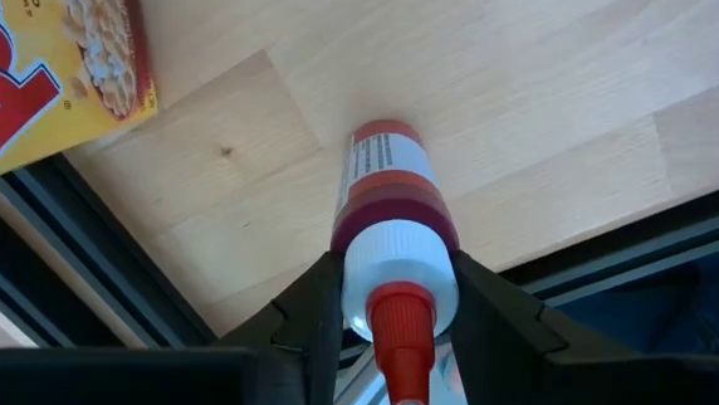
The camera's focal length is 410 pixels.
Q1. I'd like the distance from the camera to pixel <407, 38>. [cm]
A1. approximately 15.5 cm

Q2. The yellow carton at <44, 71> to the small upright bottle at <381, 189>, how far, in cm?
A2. approximately 10.1 cm

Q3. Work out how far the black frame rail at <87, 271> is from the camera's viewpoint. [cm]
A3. approximately 18.9 cm

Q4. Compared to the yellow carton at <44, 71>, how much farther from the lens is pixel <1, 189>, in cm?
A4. approximately 5.7 cm

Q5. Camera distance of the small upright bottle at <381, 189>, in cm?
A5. approximately 10.5 cm

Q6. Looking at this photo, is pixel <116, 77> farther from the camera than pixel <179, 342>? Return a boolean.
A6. false

